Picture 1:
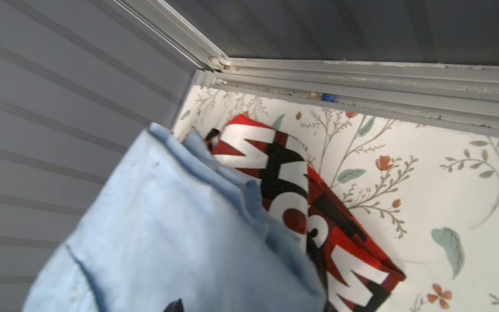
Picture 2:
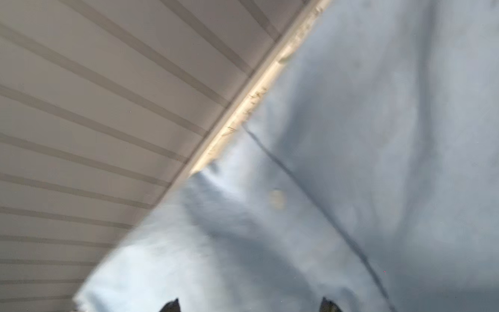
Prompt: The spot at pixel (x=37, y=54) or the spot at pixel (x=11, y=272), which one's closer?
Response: the spot at pixel (x=37, y=54)

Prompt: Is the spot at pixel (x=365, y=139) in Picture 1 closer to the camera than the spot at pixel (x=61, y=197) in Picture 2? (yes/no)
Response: yes

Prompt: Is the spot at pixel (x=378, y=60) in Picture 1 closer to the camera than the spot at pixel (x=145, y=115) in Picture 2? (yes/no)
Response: yes

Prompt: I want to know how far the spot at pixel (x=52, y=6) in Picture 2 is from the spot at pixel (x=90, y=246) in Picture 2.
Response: about 352 millimeters

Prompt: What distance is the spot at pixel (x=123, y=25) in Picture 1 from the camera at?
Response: about 392 millimeters

